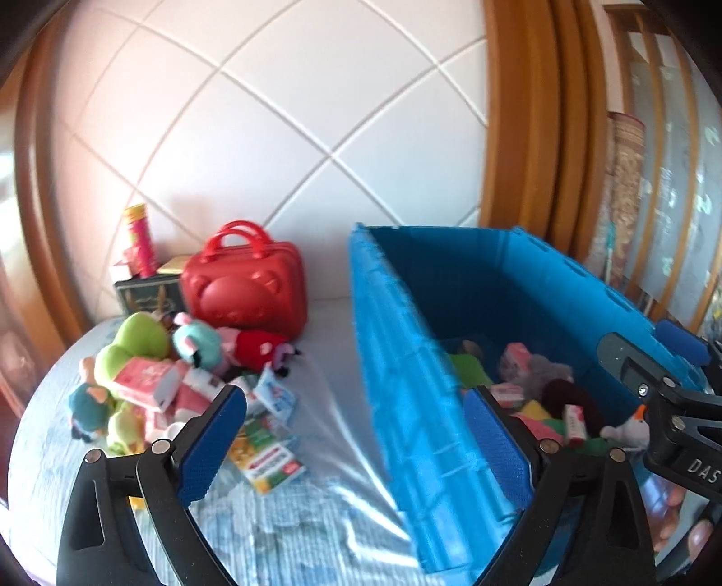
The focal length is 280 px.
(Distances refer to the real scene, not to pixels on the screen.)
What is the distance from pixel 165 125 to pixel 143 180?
0.18 metres

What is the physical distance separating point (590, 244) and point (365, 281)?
92.9 centimetres

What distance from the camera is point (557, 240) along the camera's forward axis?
0.71m

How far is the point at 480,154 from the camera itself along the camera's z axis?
0.70 m

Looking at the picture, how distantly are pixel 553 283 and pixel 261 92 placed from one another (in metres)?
0.83

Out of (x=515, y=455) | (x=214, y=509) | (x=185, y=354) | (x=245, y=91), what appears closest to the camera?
(x=515, y=455)

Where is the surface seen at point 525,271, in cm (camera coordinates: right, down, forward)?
(38.7, -8.3, 54.8)

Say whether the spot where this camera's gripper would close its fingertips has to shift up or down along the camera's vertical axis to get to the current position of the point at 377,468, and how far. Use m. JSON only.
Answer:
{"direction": "down", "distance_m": 0.233}

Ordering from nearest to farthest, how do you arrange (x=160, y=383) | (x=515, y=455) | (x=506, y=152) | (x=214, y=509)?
(x=515, y=455)
(x=214, y=509)
(x=160, y=383)
(x=506, y=152)

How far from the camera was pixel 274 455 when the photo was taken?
1.296 ft

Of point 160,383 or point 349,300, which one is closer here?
point 160,383

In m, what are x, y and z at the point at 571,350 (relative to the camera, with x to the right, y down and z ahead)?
(0.412, 0.081, 0.409)

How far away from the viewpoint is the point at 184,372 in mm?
459

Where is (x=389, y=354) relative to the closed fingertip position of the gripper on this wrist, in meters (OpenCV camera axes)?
(0.039, 0.018, 0.183)

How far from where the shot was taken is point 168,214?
0.66 metres

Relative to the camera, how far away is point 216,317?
60.2 cm

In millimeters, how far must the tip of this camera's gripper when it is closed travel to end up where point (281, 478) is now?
343

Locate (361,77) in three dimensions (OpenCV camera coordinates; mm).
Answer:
(14, -609, 549)

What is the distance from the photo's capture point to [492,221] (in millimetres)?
699

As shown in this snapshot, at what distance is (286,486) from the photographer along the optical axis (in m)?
0.38

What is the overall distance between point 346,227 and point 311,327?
30.1 centimetres

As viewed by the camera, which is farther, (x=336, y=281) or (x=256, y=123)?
(x=336, y=281)

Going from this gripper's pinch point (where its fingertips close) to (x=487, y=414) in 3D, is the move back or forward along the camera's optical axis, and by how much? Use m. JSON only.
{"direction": "back", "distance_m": 0.043}

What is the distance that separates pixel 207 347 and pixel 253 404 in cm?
13.4

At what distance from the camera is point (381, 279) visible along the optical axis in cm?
33.4

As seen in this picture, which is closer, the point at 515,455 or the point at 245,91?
the point at 515,455

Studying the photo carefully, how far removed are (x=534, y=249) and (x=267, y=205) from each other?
0.69m
